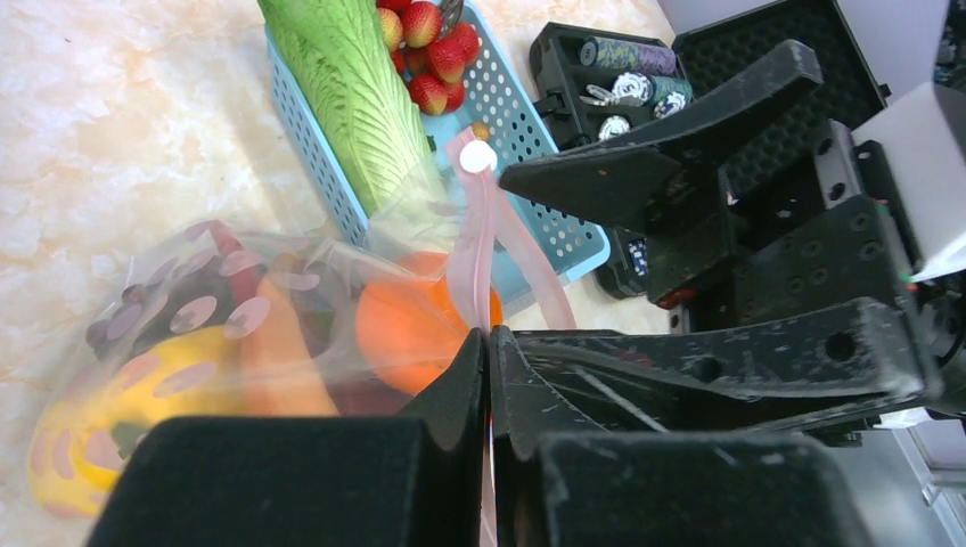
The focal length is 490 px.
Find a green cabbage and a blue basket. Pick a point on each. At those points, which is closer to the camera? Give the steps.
Green cabbage: pixel (327, 31), depth ≈ 34.6 cm
Blue basket: pixel (572, 239), depth ≈ 47.6 cm
Compare the depths: 34.6 < 47.6
Closer to the camera: green cabbage
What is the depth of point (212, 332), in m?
0.264
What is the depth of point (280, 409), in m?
0.228
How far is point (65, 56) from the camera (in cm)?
38.4
